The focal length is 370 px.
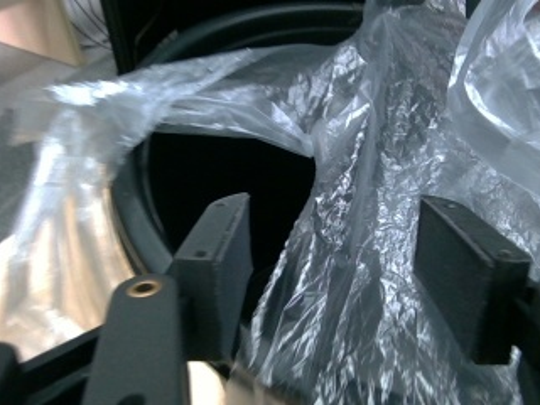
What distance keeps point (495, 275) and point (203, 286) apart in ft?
0.156

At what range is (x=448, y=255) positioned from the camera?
0.070m

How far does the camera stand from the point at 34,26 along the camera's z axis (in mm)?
1783

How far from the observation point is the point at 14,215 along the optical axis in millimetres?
1243

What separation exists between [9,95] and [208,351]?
199.4 cm

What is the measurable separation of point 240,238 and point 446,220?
0.138ft

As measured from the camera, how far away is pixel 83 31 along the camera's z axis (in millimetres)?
1918

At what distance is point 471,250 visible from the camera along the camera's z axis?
6.1 centimetres

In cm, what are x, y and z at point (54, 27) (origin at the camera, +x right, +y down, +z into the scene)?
(-97.3, -79.5, 174.6)

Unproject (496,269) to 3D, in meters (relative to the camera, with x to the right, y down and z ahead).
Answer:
(0.036, 0.011, 0.056)

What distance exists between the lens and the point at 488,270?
0.056 metres

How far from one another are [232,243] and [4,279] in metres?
0.417

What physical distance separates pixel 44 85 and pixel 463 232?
6.641 ft

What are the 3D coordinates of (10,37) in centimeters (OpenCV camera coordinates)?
(-125.3, -80.1, 188.7)

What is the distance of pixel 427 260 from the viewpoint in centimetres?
7.9

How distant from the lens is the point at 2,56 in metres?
1.848

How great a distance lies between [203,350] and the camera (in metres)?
0.064
